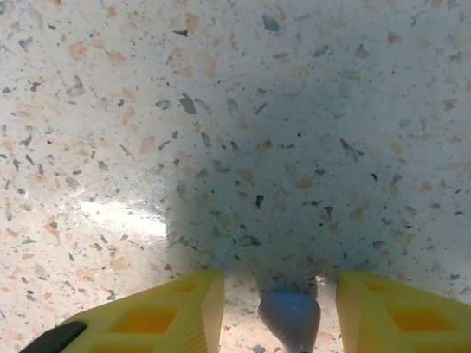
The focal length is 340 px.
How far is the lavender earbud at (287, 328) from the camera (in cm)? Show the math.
Real size ≈ 1.3 cm
Edge pixels: (267, 328), (318, 328)
Size in the image = 318 - 267 = 51 px
Depth = focal length * real size / size in the image = 340 * 1.3 / 51 = 8.7 cm
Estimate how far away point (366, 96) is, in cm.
7.8
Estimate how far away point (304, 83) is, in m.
0.078
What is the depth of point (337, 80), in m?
0.077
